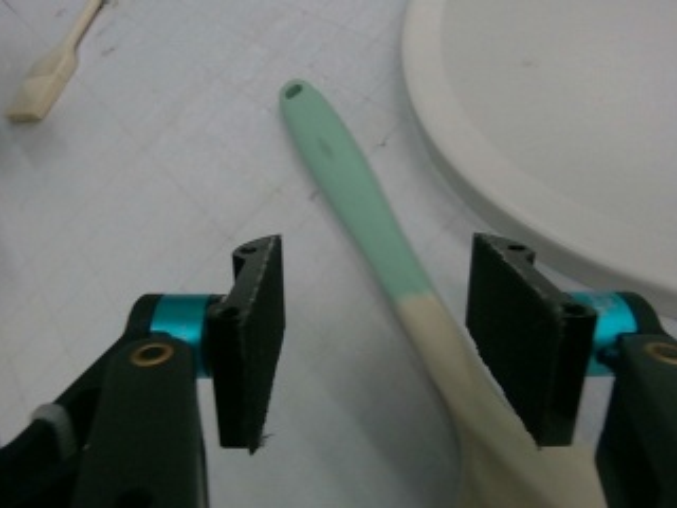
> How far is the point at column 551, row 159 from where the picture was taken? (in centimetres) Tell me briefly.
Around 11.8 centimeters.
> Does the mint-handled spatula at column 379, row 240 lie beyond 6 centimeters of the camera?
Yes
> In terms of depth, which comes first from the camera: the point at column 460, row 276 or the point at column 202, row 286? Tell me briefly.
The point at column 460, row 276 sits closer.
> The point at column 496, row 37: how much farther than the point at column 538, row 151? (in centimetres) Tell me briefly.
Looks like 2.3 centimeters.
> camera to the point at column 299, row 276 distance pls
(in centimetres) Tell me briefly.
Close to 14.4 centimeters.
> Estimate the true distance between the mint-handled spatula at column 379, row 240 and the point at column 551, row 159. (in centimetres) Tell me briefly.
Best guess: 5.0 centimeters.
